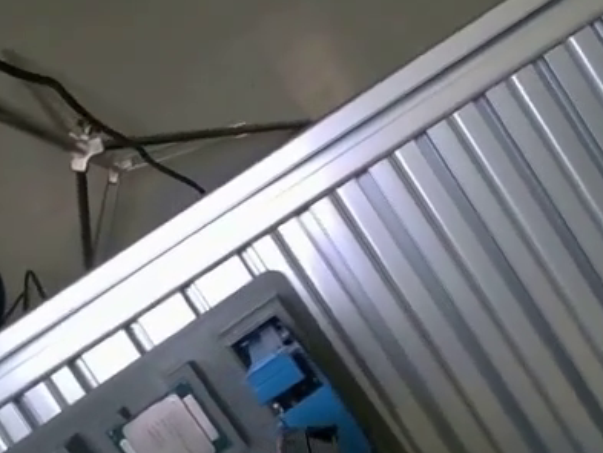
Quick one: depth of the point at (450, 46) in inches? A rough figure will do. Digits only.

15

Straight-line distance, the point at (430, 131) to the point at (450, 42) in inches? A rough figure will do. Digits only.

2

Tell me how far into the scene the point at (450, 42) sits, measured from the camera. Give it in inches. A rough figure will do. Digits only.

15

the camera and the point at (527, 249) less than 7 inches apart?

No.

Measure how far the point at (527, 249) and the point at (450, 46) are from each other. Give it in inches. A rough figure will do. Digits only.

5

Tell me how far into the scene the point at (430, 131) sits, measured from the camera. Give it in inches. A rough figure will do. Digits only.

15

how far is the point at (434, 143) from the point at (543, 178) in real life
Give it in inches. A rough figure will do. Digits only.

3

